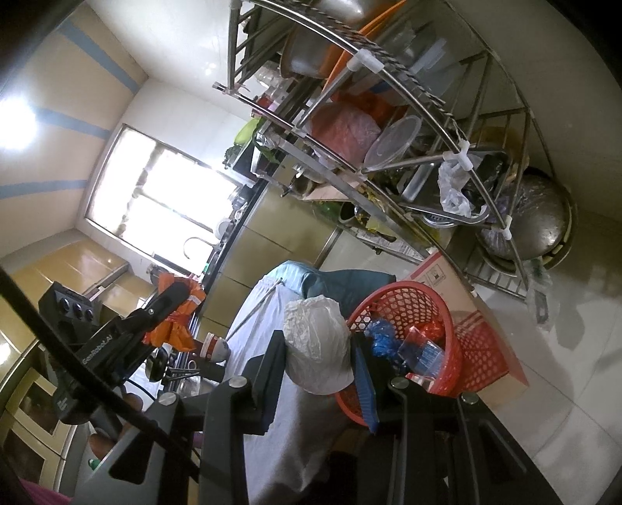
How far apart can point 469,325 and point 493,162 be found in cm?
33.7

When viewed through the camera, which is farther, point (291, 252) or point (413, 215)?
point (291, 252)

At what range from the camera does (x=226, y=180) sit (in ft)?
7.18

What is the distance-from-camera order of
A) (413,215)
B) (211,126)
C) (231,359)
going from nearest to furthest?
(413,215) < (231,359) < (211,126)

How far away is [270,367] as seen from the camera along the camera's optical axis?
0.319 ft

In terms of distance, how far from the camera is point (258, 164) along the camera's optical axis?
0.85 meters

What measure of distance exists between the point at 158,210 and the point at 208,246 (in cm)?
69.7

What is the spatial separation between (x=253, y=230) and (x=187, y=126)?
140.5 cm

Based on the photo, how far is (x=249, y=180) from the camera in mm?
1883

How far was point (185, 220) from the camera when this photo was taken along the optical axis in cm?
217.2

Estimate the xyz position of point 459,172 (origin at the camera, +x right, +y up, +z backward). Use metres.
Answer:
(0.336, 0.234, -0.444)

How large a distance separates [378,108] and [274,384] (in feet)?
2.52

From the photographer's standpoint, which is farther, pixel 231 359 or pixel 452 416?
pixel 231 359

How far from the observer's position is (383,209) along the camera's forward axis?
25.48 inches

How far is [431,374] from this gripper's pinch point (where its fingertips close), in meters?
0.31

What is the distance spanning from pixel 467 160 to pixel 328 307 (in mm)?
318

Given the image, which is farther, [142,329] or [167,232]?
[167,232]

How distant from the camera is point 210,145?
196.0cm

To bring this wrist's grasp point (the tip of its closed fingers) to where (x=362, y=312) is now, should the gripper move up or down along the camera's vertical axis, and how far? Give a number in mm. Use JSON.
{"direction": "down", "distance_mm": 40}

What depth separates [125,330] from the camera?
0.421ft

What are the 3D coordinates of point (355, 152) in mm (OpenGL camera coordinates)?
(115, 345, -611)

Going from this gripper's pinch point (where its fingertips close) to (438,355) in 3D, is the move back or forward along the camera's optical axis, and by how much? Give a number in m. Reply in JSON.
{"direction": "forward", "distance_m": 0.217}

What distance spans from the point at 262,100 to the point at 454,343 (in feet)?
2.63

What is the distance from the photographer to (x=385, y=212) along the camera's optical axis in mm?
654

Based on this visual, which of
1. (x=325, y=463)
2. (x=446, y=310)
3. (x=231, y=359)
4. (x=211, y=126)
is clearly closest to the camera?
(x=446, y=310)

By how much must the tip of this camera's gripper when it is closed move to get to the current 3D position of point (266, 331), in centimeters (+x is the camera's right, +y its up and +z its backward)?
(-14.1, -13.2, -54.0)

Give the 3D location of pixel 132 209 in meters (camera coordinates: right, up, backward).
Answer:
(-1.938, 0.677, -1.928)
